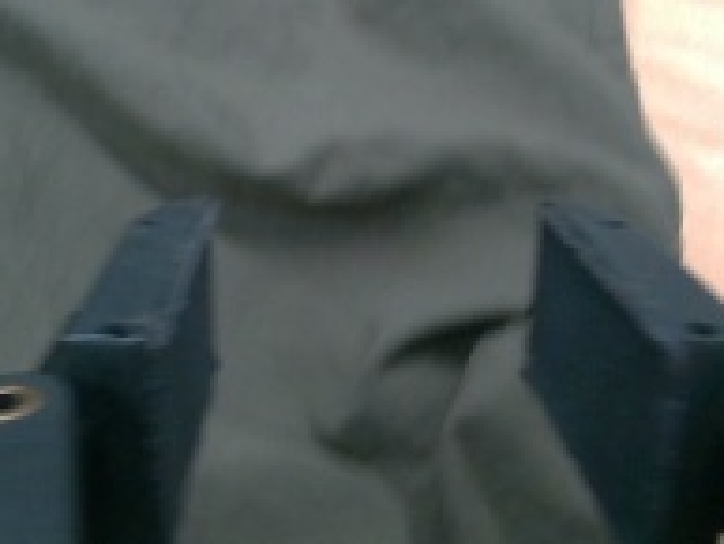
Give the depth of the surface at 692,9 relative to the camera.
That's 26.3 cm.
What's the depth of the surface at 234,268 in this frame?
Roughly 16.9 cm.
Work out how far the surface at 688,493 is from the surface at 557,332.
Best guess: 2.3 cm.
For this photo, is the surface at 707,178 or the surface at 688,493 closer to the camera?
The surface at 688,493 is closest.
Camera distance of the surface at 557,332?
The camera is 9.3 cm from the surface at 557,332.
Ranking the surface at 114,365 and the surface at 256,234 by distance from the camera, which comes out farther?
The surface at 256,234 sits farther back.
